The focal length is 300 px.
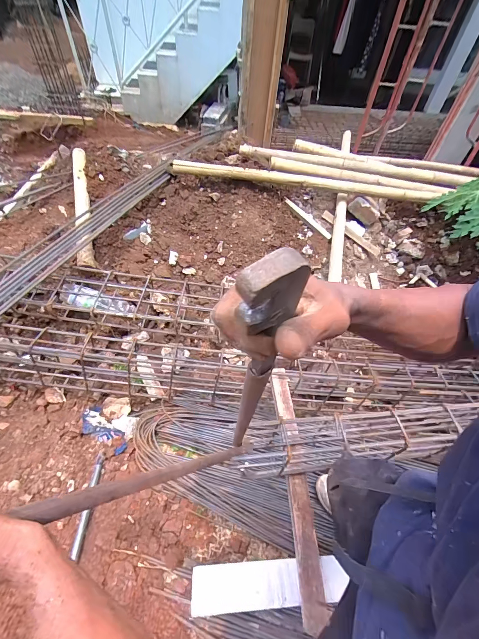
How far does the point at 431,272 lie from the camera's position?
1.649 m

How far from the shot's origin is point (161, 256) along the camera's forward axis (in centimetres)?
146.7

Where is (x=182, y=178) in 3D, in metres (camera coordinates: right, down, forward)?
(-0.296, -0.734, 1.540)

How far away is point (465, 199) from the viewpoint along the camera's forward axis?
129.4cm

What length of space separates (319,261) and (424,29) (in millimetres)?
1745

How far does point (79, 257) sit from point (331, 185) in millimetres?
1286

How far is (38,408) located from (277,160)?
5.216 feet

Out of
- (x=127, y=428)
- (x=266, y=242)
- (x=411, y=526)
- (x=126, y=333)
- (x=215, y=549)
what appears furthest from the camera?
(x=266, y=242)

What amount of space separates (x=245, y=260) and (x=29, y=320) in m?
0.985

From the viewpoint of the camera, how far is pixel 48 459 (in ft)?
3.428

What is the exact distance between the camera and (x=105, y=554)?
92.1 centimetres

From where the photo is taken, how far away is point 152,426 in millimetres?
1172

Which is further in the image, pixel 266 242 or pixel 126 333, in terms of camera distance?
pixel 266 242

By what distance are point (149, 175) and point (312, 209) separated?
92.5 centimetres

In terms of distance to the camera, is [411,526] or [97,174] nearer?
[411,526]

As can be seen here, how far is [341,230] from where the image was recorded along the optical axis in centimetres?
157.0

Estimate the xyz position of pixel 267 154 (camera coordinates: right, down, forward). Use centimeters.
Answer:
(14.9, -86.5, 155.4)

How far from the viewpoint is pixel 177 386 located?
1175mm

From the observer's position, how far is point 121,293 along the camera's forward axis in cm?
137.7

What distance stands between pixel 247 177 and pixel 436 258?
3.700ft

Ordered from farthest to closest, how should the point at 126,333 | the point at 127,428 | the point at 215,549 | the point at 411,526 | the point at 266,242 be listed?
the point at 266,242
the point at 126,333
the point at 127,428
the point at 215,549
the point at 411,526

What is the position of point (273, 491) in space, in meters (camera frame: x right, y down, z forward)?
(0.126, 0.636, 1.092)

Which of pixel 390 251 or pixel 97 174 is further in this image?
pixel 390 251
